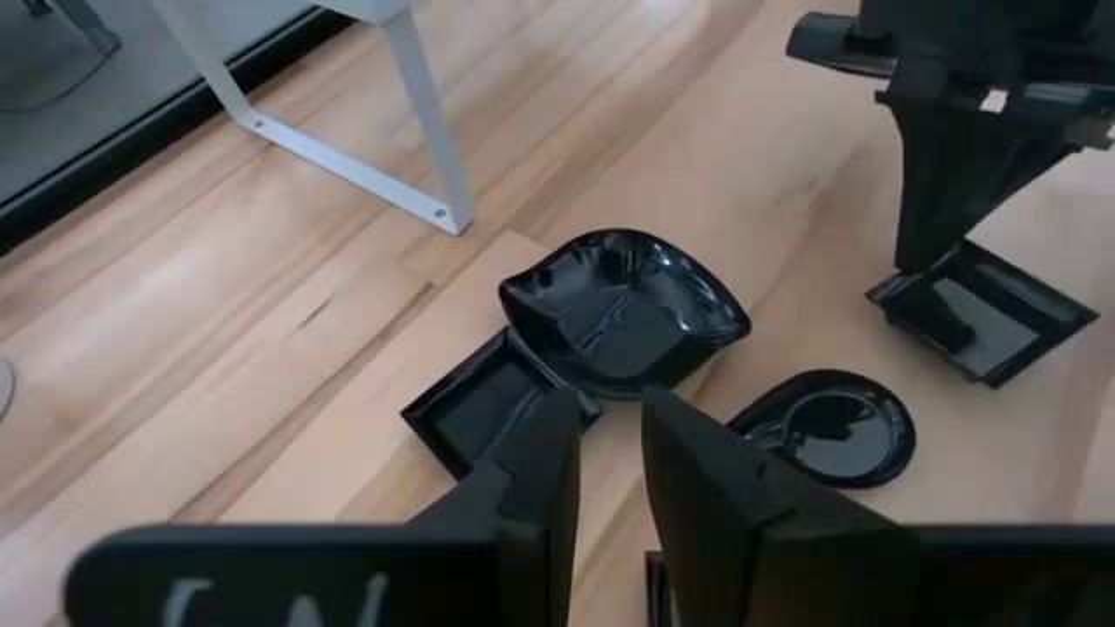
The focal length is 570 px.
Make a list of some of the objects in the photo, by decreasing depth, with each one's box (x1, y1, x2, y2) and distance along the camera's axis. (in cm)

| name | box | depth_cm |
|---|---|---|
| white metal table leg | [150, 0, 472, 235] | 30.8 |
| black teardrop-shaped dish | [498, 230, 751, 399] | 25.8 |
| black square plate | [401, 327, 601, 479] | 25.6 |
| black square plate | [868, 240, 1098, 388] | 24.3 |
| black teardrop-shaped dish | [728, 369, 916, 488] | 22.9 |

